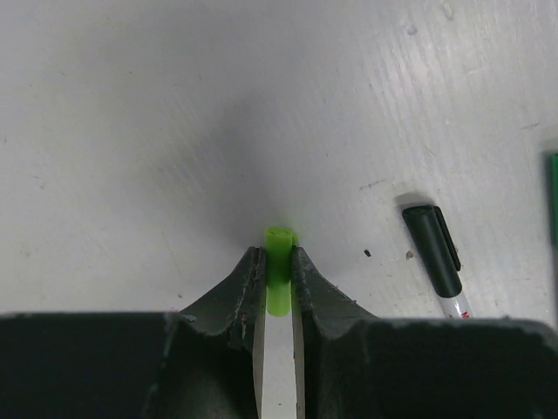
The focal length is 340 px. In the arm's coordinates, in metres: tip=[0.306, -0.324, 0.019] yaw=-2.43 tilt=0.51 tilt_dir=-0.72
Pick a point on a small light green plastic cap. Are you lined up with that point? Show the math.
Small light green plastic cap: pixel (280, 240)
Spot straight below the gripper: (279, 254)
Offset right in the image ≈ 0.001 m
Offset up in the image ≈ 0.011 m
Image right, in the arm's axes = (cos(yaw), sin(yaw)) = (cos(-2.43), sin(-2.43)) = (-0.757, -0.653)
Image up, in the arm's axes = (-sin(yaw), cos(yaw)) = (0.653, -0.757)
Move = offset right * image right + offset up * image up = 0.001 * (-0.757, -0.653) + 0.011 * (0.653, -0.757) = (0.006, -0.009) m
New position = tip + move = (0.306, -0.324) + (0.006, -0.009) = (0.312, -0.333) m
Length of the move = sqrt(0.006^2 + (-0.009)^2) = 0.011 m
Lined up (within 0.02 m)? 0.011 < 0.02, so yes
